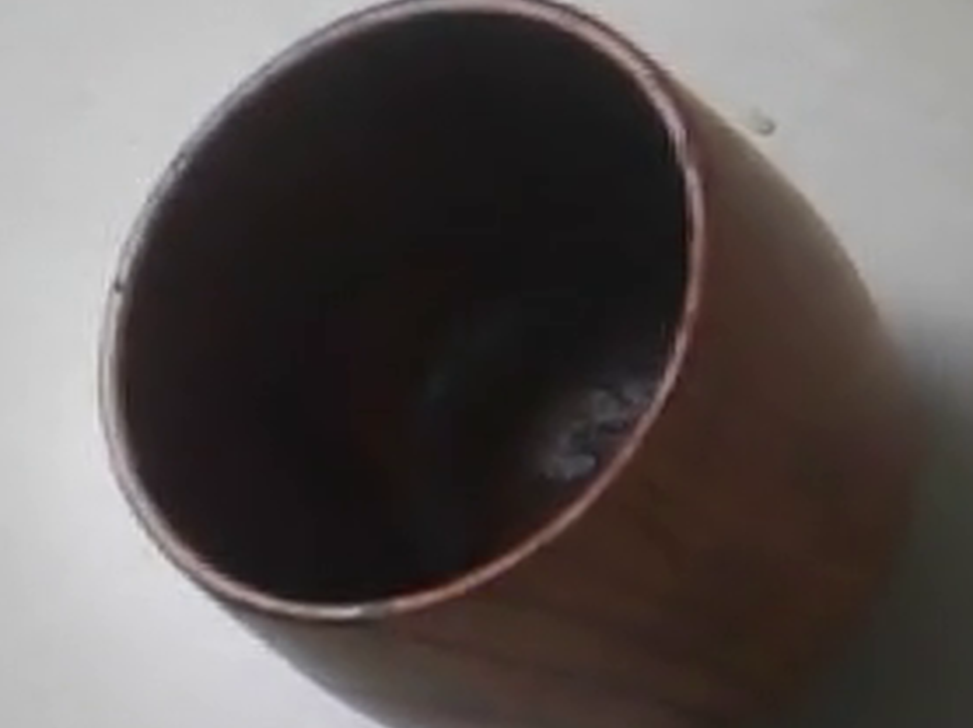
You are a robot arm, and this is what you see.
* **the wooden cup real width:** 3.4 inches
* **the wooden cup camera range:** 8.9 inches
